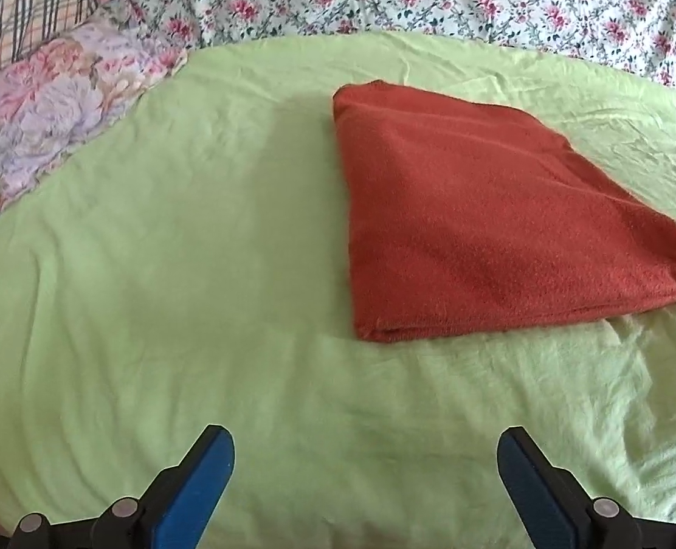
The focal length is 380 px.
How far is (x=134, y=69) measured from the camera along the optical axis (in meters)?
0.516

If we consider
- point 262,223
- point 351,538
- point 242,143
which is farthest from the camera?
point 242,143

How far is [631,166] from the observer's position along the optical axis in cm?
35.4

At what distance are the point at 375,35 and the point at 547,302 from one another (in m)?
0.585

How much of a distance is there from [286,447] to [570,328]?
0.560 ft

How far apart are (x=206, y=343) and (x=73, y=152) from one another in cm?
48.1

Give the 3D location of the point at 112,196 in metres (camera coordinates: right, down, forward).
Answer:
(-0.243, -0.092, 0.347)

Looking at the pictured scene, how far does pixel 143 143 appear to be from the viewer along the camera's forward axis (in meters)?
0.423

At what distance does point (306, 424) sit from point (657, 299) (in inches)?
9.33

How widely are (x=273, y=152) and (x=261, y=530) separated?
0.327 metres

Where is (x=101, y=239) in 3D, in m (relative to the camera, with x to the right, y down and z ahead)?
(-0.219, -0.039, 0.297)

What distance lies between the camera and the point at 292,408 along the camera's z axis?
17.1 centimetres

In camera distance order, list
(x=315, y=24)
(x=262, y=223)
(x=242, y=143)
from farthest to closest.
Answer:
(x=315, y=24), (x=242, y=143), (x=262, y=223)

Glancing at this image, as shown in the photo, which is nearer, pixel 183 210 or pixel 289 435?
pixel 289 435

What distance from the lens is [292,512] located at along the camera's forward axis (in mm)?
134

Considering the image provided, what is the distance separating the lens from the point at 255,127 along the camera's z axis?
408 mm

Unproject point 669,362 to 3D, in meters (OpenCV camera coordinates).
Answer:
(0.212, 0.048, 0.165)

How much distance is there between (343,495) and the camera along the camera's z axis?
0.137m

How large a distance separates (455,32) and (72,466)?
0.789 meters

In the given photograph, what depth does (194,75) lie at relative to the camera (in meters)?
0.532

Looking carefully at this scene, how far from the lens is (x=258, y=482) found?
144 millimetres

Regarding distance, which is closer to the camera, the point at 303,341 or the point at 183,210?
the point at 303,341

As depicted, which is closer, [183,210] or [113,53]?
[183,210]
